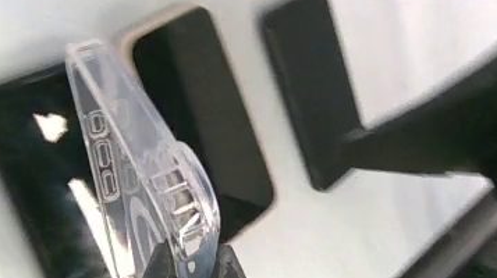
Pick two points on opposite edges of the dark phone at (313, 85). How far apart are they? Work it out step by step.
Actual size: about 14.2 cm
Edges: (289, 0), (340, 175)
Size in pixels = sqrt((340 - 289)^2 + (175 - 0)^2) = 182 px
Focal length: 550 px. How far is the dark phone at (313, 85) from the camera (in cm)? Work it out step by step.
Distance = focal length * actual size / size in pixels = 550 * 14.2 / 182 = 42.9 cm
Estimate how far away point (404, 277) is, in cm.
52.2
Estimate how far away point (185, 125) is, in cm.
33.4
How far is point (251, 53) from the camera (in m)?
0.378
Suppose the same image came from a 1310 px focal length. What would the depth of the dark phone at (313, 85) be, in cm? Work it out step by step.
Distance = focal length * actual size / size in pixels = 1310 * 14.2 / 182 = 102.2 cm
